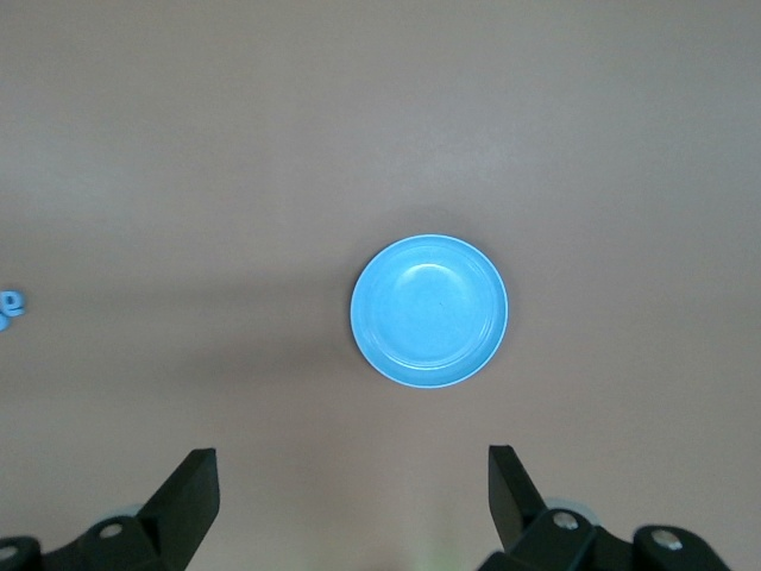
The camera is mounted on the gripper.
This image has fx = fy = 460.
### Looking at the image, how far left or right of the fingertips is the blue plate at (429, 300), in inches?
Right 3 in.

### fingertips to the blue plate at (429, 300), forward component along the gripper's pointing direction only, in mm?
~433 mm.

